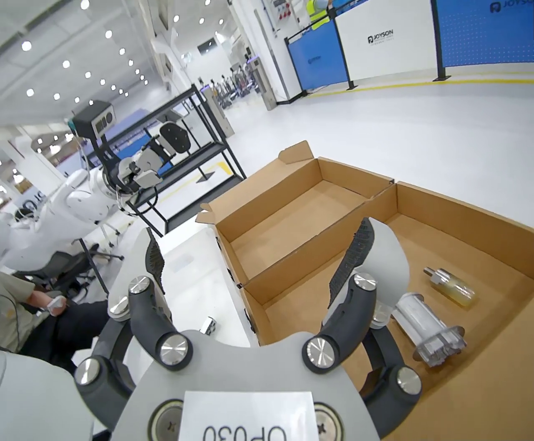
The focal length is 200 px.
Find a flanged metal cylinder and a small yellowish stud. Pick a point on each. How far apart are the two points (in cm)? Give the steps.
Flanged metal cylinder: at (429, 329), depth: about 19.1 cm
Small yellowish stud: at (451, 283), depth: about 23.0 cm
Gap across the image: about 7.2 cm
Depth gap = 23.0 - 19.1 = 3.9 cm
Distance = sqrt(gap across the image^2 + depth gap^2) = sqrt(7.2^2 + 3.9^2) = 8.2 cm
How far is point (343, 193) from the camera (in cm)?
46.5
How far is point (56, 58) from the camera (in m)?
3.95
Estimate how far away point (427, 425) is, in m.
0.14
